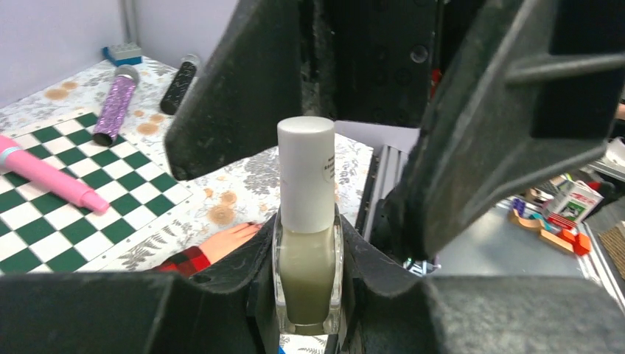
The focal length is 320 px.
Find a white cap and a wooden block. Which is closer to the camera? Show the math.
White cap: pixel (304, 132), depth ≈ 7.9 cm
Wooden block: pixel (547, 236), depth ≈ 74.6 cm
Comparison: 7.9 < 74.6
Closer: white cap
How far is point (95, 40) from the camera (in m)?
0.747
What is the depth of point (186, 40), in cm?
81.5
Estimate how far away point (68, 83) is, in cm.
68.7
